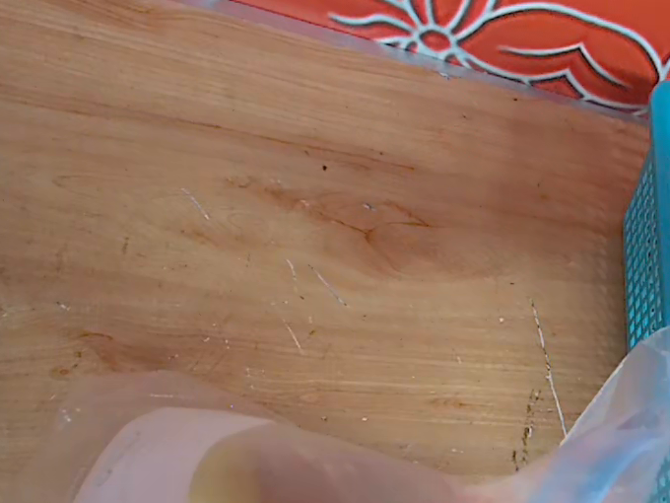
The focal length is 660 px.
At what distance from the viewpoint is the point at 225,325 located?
0.414m

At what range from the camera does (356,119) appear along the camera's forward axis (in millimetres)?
506

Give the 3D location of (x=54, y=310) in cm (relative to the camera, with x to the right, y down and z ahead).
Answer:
(-13.4, 3.1, 40.6)

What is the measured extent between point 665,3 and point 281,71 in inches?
11.96

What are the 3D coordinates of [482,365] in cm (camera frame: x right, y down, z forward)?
(9.4, 6.8, 42.3)

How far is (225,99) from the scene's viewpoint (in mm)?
494

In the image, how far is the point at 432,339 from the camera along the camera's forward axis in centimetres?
42.7

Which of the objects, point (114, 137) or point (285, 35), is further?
point (285, 35)

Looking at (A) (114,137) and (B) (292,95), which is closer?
(A) (114,137)

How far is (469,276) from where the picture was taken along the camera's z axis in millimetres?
455

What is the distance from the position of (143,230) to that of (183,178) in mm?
42

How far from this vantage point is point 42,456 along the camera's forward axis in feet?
1.209

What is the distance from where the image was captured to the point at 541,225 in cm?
48.8

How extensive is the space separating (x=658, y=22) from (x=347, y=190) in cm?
29.5

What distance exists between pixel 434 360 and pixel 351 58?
23.2cm

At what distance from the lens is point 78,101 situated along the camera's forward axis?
47.3 cm

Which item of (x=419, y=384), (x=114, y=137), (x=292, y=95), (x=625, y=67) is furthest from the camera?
(x=625, y=67)

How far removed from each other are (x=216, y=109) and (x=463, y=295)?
0.637ft

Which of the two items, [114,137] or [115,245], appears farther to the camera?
[114,137]

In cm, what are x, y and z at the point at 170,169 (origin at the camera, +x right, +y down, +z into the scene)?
(-8.9, -4.4, 46.0)

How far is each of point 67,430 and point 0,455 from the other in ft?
0.086

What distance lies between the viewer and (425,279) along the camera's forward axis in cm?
44.9

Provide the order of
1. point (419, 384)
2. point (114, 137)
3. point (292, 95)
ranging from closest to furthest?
point (419, 384) < point (114, 137) < point (292, 95)
